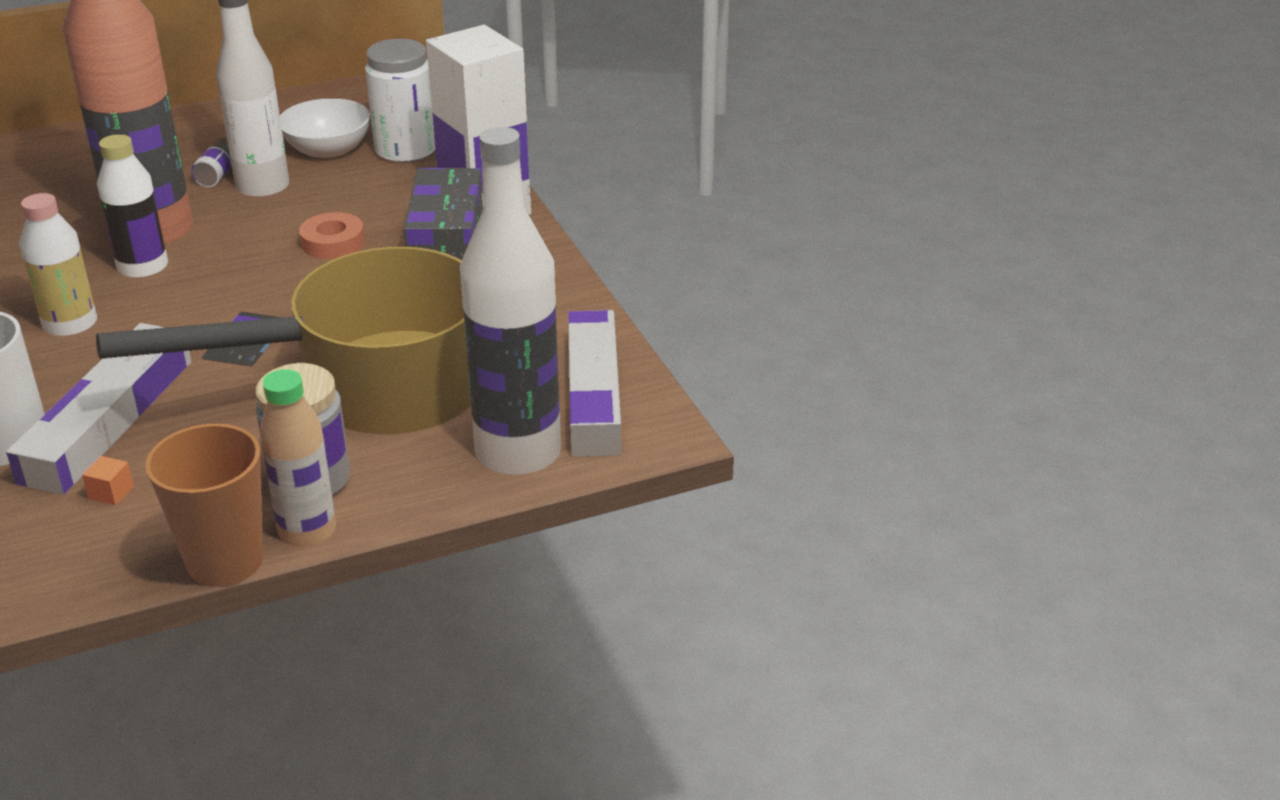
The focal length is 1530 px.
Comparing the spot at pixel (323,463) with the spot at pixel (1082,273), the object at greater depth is the spot at pixel (1082,273).
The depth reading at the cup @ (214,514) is 3.8 ft.
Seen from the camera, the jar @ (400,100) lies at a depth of 5.7 ft.
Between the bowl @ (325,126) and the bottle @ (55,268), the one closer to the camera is the bottle.
